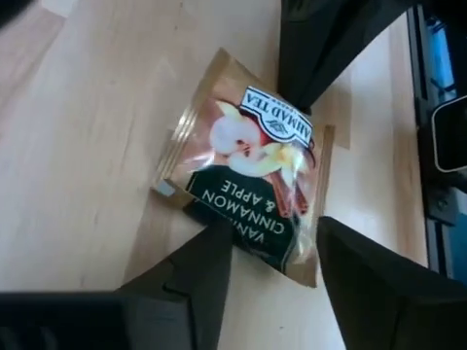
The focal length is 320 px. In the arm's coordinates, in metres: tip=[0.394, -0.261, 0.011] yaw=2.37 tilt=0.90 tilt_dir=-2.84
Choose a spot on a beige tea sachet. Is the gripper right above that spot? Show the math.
Beige tea sachet: at (250, 166)
Where the gripper would land: (276, 232)
Gap right in the picture ≈ -0.016 m
Gap up in the picture ≈ 0.018 m
Picture right, in the arm's axes = (cos(yaw), sin(yaw)) = (cos(2.37), sin(2.37)) = (-0.717, 0.697)
Picture up, in the arm's axes = (-sin(yaw), cos(yaw)) = (-0.697, -0.717)
Move = gap right × picture right + gap up × picture up = -0.016 × (-0.717, 0.697) + 0.018 × (-0.697, -0.717) = (-0.001, -0.024) m
Target = tip + move = (0.394, -0.261) + (-0.001, -0.024) = (0.393, -0.285) m
Distance to move = √((-0.001)² + (-0.024)²) = 0.024 m
Lined up (within 0.02 m)? 0.024 ≥ 0.02, so no
